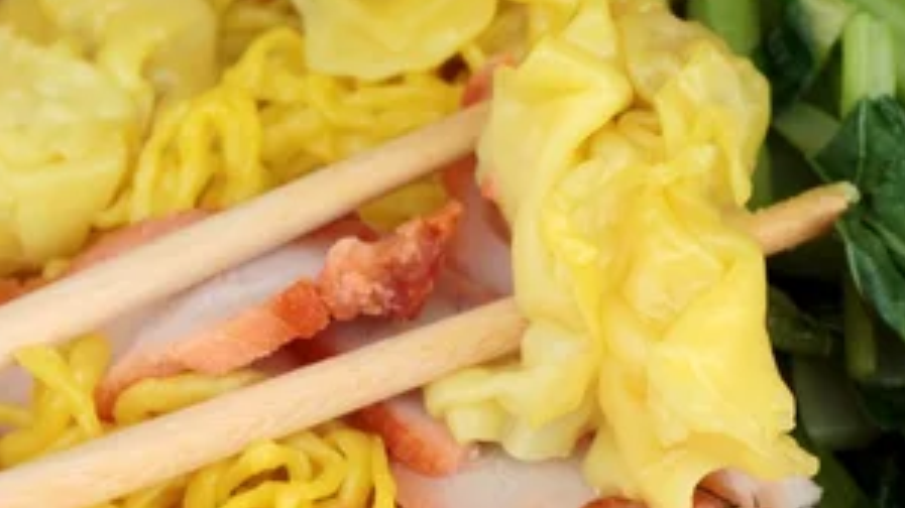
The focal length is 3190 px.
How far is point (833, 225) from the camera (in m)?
0.374
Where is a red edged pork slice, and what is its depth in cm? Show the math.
Pixel: (283, 300)
Edges: (98, 388), (455, 231)
Size in pixels = √((455 - 98)² + (388 - 231)²) = 390 px
True size ≈ 4.5 cm
Distance from the camera = focal length × true size / size in pixels = 3190 × 4.5 / 390 = 36.8 cm
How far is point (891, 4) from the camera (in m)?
0.393
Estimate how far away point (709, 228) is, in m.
0.356
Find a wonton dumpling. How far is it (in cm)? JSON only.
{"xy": [634, 261], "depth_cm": 35.7}
